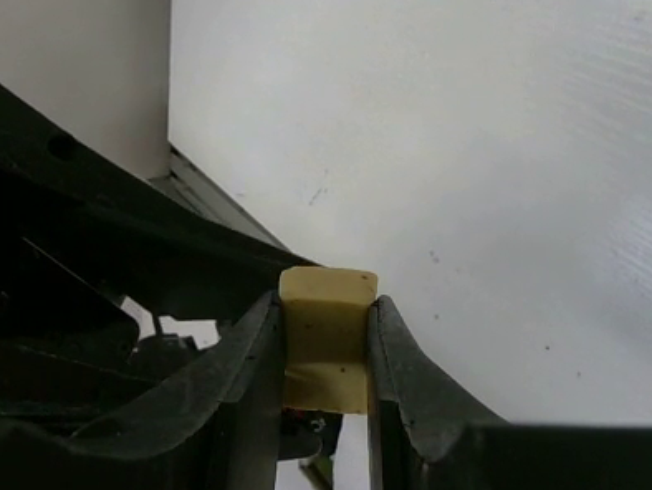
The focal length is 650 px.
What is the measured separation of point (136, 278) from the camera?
183mm

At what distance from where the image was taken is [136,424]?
7.9 centimetres

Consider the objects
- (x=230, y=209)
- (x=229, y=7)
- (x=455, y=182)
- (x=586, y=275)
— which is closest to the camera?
(x=586, y=275)

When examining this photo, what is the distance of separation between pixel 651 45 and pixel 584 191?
2.94 inches

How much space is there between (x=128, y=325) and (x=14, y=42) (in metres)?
0.525

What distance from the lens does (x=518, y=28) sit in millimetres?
325

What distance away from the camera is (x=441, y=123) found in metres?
0.382

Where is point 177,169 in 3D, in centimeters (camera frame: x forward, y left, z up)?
(72.3, 16.3, 8.4)

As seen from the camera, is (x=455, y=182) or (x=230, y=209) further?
(x=230, y=209)

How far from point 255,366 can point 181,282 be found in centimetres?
8.1

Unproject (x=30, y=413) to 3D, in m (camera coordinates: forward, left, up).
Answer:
(0.135, 0.060, -0.034)

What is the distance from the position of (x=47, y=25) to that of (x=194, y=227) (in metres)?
0.564

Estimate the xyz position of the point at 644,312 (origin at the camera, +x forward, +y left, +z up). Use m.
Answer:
(0.303, -0.152, -0.032)

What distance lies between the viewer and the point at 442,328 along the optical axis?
421mm

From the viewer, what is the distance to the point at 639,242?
0.298 metres

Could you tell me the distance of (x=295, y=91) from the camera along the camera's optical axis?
495 mm

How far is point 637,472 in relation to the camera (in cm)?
3.2

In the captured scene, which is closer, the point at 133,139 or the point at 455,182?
the point at 455,182

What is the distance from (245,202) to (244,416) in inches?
20.52

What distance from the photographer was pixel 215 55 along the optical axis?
0.583 metres

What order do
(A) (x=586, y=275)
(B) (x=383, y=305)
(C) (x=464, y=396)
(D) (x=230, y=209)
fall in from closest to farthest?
(C) (x=464, y=396), (B) (x=383, y=305), (A) (x=586, y=275), (D) (x=230, y=209)

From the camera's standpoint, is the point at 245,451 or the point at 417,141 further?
the point at 417,141

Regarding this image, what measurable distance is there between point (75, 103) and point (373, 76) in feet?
1.297
